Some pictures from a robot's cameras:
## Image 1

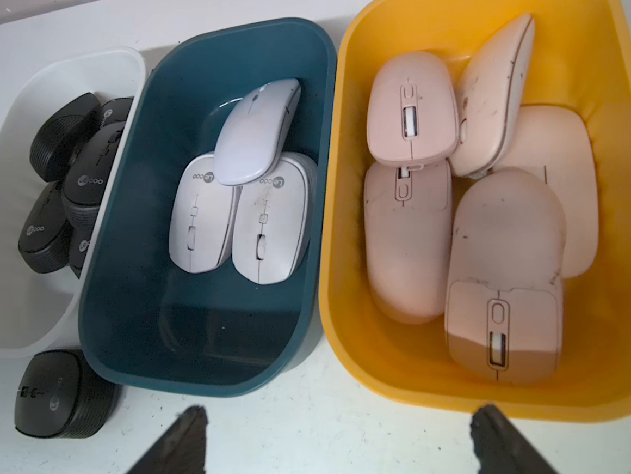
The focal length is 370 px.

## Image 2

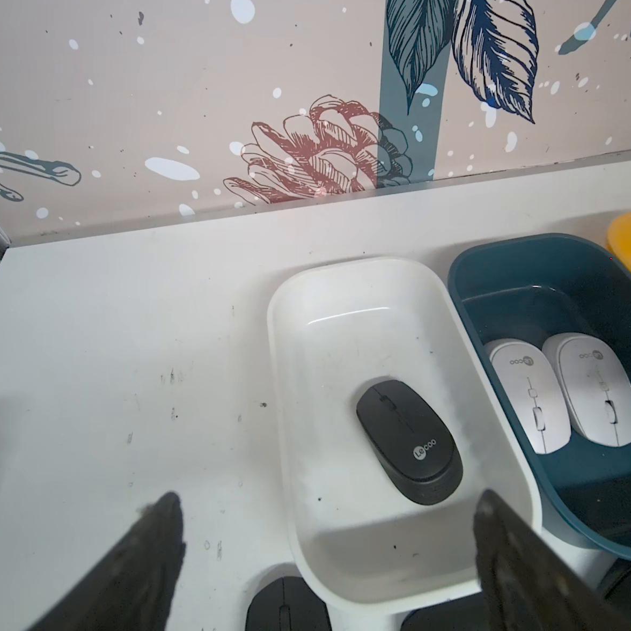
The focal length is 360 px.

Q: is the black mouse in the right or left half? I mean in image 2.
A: right
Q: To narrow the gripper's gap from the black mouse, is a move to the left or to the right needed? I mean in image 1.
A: left
